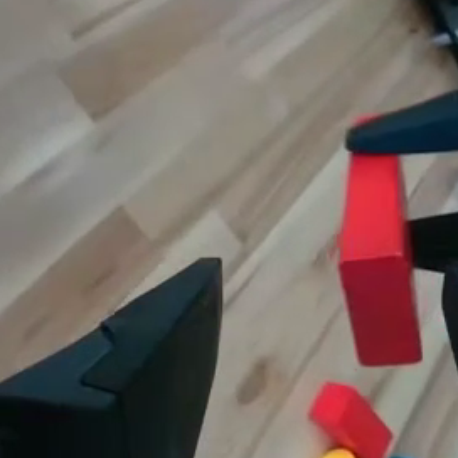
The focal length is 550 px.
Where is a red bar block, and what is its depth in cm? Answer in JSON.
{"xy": [344, 415], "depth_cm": 38.5}
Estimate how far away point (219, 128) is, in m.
0.375
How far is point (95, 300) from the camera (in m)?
0.305
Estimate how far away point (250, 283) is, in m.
0.378
